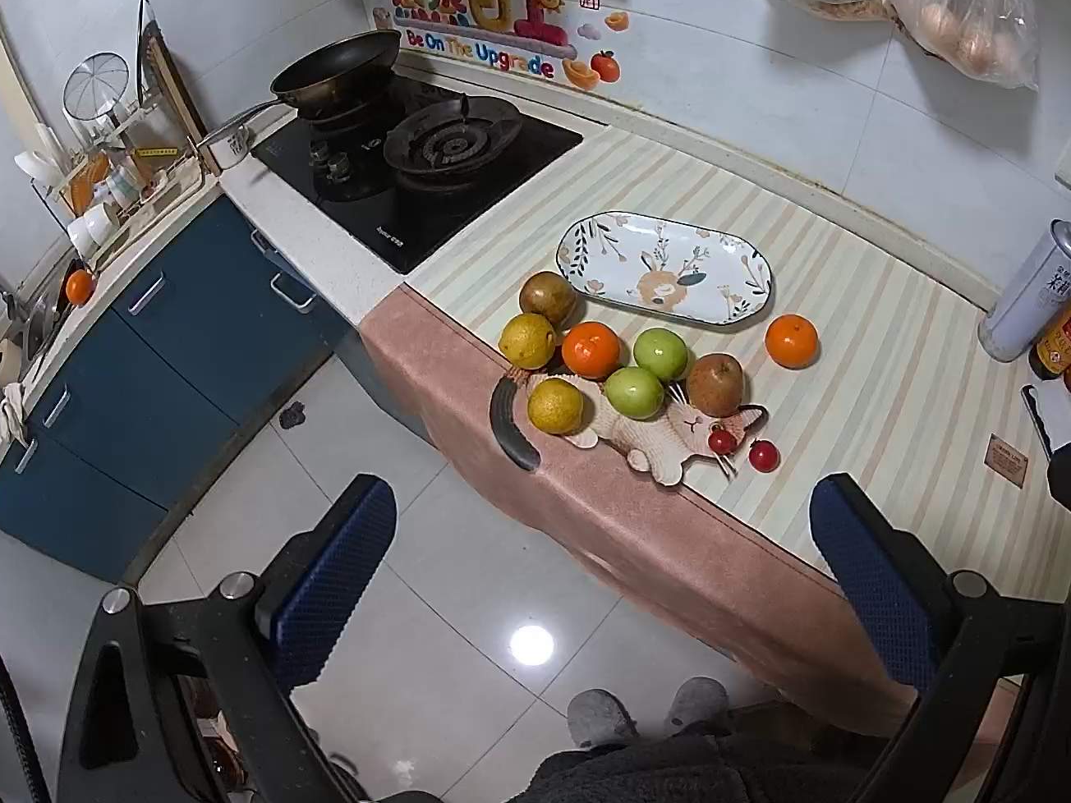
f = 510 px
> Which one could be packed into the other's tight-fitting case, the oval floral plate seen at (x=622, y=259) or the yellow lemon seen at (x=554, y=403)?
the yellow lemon
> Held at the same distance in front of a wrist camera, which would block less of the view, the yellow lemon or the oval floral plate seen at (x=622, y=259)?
the yellow lemon
